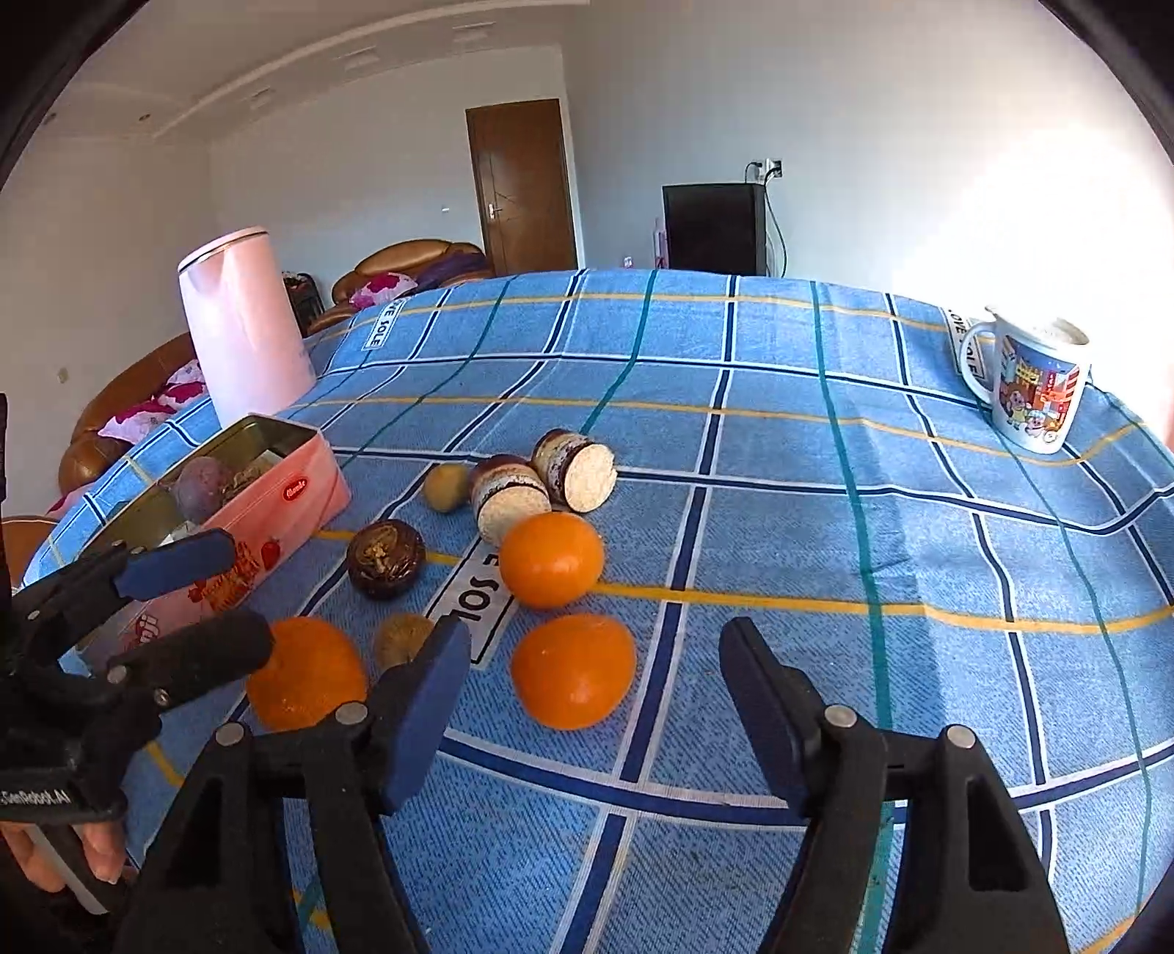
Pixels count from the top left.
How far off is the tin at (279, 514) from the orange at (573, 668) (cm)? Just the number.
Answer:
19
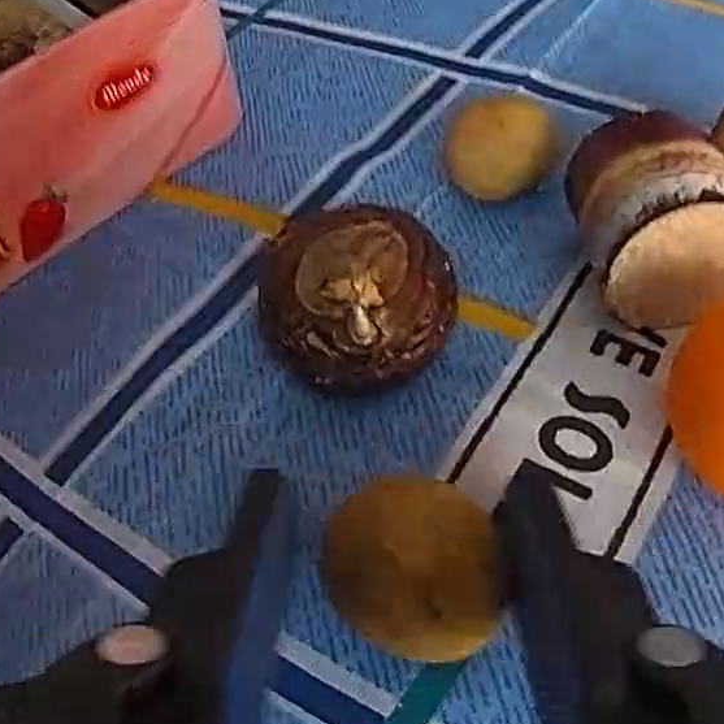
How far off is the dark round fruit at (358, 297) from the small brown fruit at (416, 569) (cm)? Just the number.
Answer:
5
